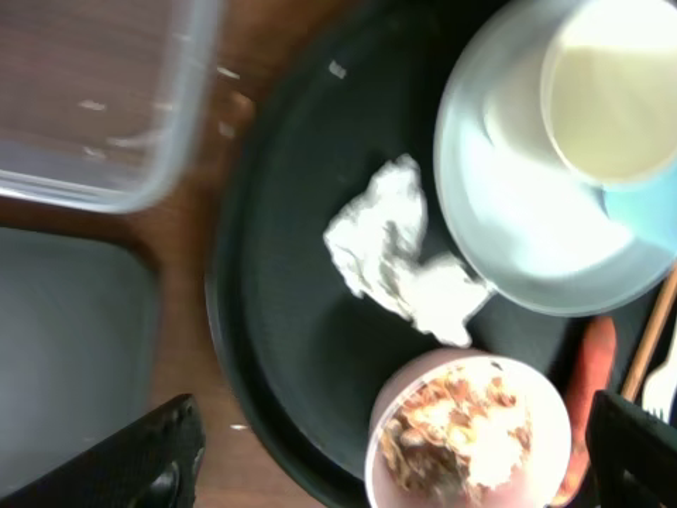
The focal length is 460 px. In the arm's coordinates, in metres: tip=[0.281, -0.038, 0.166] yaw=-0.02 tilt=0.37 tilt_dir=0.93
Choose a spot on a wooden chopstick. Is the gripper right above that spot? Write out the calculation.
Wooden chopstick: pixel (674, 280)
Going straight down, the gripper lands at: (329, 267)
Error right in the picture ≈ 0.236 m
Error up in the picture ≈ -0.015 m
Picture right, in the arm's axes = (cos(yaw), sin(yaw)) = (cos(-0.02), sin(-0.02)) = (1.000, -0.020)
Picture up, in the arm's axes = (-sin(yaw), cos(yaw)) = (0.020, 1.000)
Move = error right × picture right + error up × picture up = 0.236 × (1.000, -0.020) + (-0.015) × (0.020, 1.000) = (0.236, -0.020) m
Goal = tip + move = (0.281, -0.038) + (0.236, -0.020) = (0.517, -0.058) m
Distance to move = √(0.236² + (-0.020)²) = 0.237 m
Lined up (within 0.02 m)? 0.237 ≥ 0.02, so no
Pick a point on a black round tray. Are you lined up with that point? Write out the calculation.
Black round tray: pixel (315, 346)
Going straight down, the gripper lands at: (329, 267)
Error right in the picture ≈ -0.008 m
Error up in the picture ≈ -0.047 m
Picture right, in the arm's axes = (cos(yaw), sin(yaw)) = (cos(-0.02), sin(-0.02)) = (1.000, -0.020)
Picture up, in the arm's axes = (-sin(yaw), cos(yaw)) = (0.020, 1.000)
Move = error right × picture right + error up × picture up = -0.008 × (1.000, -0.020) + (-0.047) × (0.020, 1.000) = (-0.009, -0.047) m
Goal = tip + move = (0.281, -0.038) + (-0.009, -0.047) = (0.272, -0.085) m
Distance to move = √((-0.009)² + (-0.047)²) = 0.048 m
Lined up (within 0.02 m)? 0.048 ≥ 0.02, so no
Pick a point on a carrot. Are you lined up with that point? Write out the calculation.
Carrot: pixel (600, 340)
Going straight down, the gripper lands at: (329, 267)
Error right in the picture ≈ 0.170 m
Error up in the picture ≈ -0.050 m
Picture right, in the arm's axes = (cos(yaw), sin(yaw)) = (cos(-0.02), sin(-0.02)) = (1.000, -0.020)
Picture up, in the arm's axes = (-sin(yaw), cos(yaw)) = (0.020, 1.000)
Move = error right × picture right + error up × picture up = 0.170 × (1.000, -0.020) + (-0.050) × (0.020, 1.000) = (0.169, -0.053) m
Goal = tip + move = (0.281, -0.038) + (0.169, -0.053) = (0.450, -0.091) m
Distance to move = √(0.169² + (-0.053)²) = 0.177 m
Lined up (within 0.02 m)? 0.177 ≥ 0.02, so no
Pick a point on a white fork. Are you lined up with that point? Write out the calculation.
White fork: pixel (662, 381)
Going straight down, the gripper lands at: (329, 267)
Error right in the picture ≈ 0.233 m
Error up in the picture ≈ -0.088 m
Picture right, in the arm's axes = (cos(yaw), sin(yaw)) = (cos(-0.02), sin(-0.02)) = (1.000, -0.020)
Picture up, in the arm's axes = (-sin(yaw), cos(yaw)) = (0.020, 1.000)
Move = error right × picture right + error up × picture up = 0.233 × (1.000, -0.020) + (-0.088) × (0.020, 1.000) = (0.231, -0.093) m
Goal = tip + move = (0.281, -0.038) + (0.231, -0.093) = (0.512, -0.131) m
Distance to move = √(0.231² + (-0.093)²) = 0.249 m
Lined up (within 0.02 m)? 0.249 ≥ 0.02, so no
